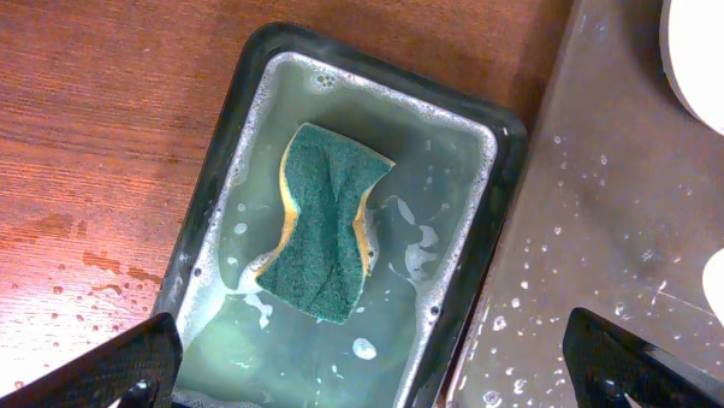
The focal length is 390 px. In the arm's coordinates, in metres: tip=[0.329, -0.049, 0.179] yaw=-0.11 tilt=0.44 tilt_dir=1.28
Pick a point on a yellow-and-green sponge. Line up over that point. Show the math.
Yellow-and-green sponge: pixel (327, 219)
Going straight down, the gripper lands at: (356, 241)
Offset right in the image ≈ -0.019 m
Offset up in the image ≈ 0.014 m
Image right, in the arm's axes = (cos(yaw), sin(yaw)) = (cos(-0.11), sin(-0.11)) = (0.994, -0.110)
Image up, in the arm's axes = (-sin(yaw), cos(yaw)) = (0.110, 0.994)
Move = offset right · image right + offset up · image up = -0.019 · (0.994, -0.110) + 0.014 · (0.110, 0.994) = (-0.017, 0.016) m
New position = tip + move = (0.329, -0.049) + (-0.017, 0.016) = (0.312, -0.033) m
Distance to move = √((-0.017)² + 0.016²) = 0.023 m
Already lined up (within 0.02 m)? 0.023 ≥ 0.02, so no
